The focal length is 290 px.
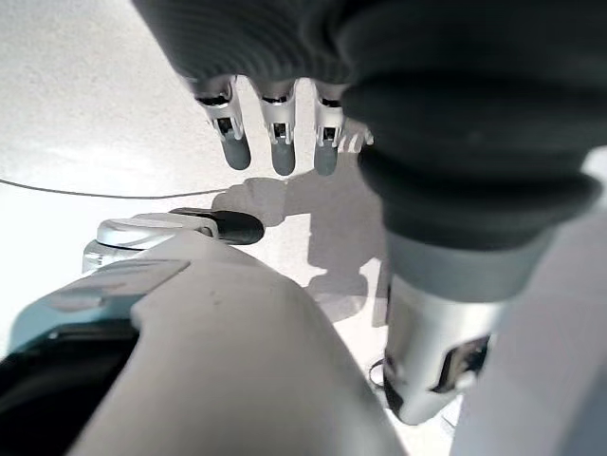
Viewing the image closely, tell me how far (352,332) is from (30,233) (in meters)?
0.748

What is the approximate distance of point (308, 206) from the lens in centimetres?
72.0

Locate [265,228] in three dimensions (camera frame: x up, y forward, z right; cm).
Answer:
(5.7, 71.2, -8.4)

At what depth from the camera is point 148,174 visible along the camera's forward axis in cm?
61.8

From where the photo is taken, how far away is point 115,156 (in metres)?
0.599

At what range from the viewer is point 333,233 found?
742mm

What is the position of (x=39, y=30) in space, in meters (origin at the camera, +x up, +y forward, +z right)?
(0.406, 0.541, -0.479)

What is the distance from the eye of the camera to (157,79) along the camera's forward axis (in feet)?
1.978

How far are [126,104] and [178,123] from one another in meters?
0.098

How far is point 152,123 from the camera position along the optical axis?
0.609m

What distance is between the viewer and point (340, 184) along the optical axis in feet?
2.379

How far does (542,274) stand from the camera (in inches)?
18.12

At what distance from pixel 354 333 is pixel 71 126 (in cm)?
78.2

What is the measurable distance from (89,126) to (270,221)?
0.403 metres
